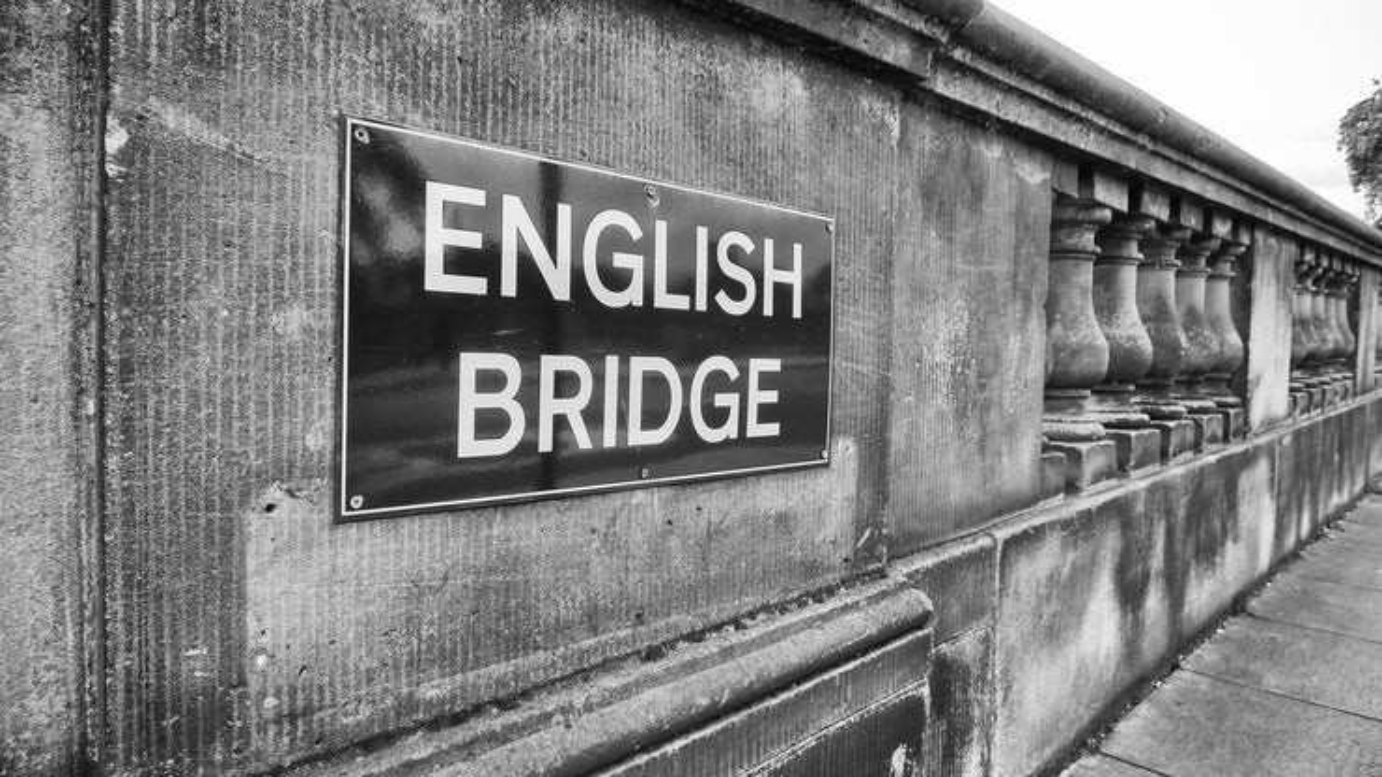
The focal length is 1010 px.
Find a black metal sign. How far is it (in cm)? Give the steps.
Position in the image: (566, 329)
Edge pixels: (342, 310), (828, 348)
Size in pixels = √((828 - 342)² + (348 - 310)²) = 487 px
Real size ≈ 59.0 cm
Distance = focal length × real size / size in pixels = 1010 × 59.0 / 487 = 122.4 cm
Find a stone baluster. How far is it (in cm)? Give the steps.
Position in the image: (1076, 344)
Edge pixels: (1069, 198), (1080, 486)
Size in pixels = √((1080 - 1069)² + (486 - 198)²) = 288 px
Real size ≈ 68.4 cm
Distance = focal length × real size / size in pixels = 1010 × 68.4 / 288 = 239.9 cm
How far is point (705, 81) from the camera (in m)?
1.398
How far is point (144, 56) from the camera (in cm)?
97.9
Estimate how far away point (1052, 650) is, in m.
2.201
